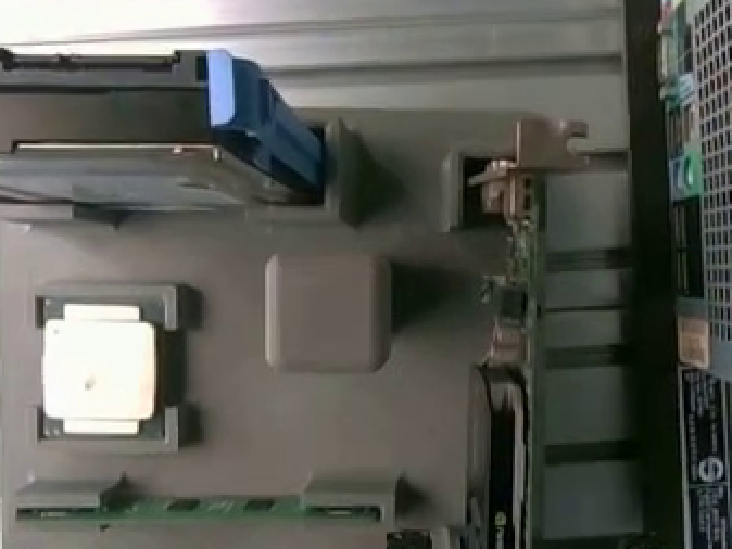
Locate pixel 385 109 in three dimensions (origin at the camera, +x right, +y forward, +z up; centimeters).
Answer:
(0.9, 34.8, 6.6)

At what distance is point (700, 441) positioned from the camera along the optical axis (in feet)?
1.055

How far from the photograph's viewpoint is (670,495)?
32.6 centimetres

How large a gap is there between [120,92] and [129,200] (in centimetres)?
10.9

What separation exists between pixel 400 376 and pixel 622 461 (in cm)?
9.8

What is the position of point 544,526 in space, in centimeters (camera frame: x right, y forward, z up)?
(7.2, 33.7, -10.2)

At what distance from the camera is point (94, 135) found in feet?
0.667

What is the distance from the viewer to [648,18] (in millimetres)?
322

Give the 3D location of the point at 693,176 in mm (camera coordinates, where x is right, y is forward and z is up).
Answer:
(116, 292, 35)

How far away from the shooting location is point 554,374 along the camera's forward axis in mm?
346

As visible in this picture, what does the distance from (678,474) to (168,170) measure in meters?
0.225

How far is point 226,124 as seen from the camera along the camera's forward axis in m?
0.191

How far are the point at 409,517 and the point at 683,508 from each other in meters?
0.110

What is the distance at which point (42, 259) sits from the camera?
36.0cm

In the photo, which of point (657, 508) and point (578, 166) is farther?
point (657, 508)

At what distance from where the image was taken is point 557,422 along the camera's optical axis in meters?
0.346

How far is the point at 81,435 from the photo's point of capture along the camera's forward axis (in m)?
0.347

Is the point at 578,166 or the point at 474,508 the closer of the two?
the point at 578,166

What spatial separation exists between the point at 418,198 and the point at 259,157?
131mm

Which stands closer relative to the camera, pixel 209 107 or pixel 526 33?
pixel 209 107

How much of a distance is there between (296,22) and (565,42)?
0.359 feet

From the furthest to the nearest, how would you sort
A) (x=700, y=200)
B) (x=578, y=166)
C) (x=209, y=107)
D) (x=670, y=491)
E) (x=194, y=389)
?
(x=194, y=389)
(x=670, y=491)
(x=700, y=200)
(x=578, y=166)
(x=209, y=107)

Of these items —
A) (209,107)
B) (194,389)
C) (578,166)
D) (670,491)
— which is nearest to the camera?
(209,107)
